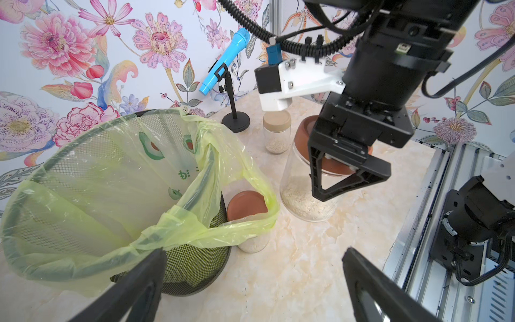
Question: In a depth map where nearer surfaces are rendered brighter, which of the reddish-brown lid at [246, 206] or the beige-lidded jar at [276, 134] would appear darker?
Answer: the beige-lidded jar

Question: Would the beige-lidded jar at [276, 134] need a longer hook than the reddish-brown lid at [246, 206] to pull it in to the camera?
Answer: yes

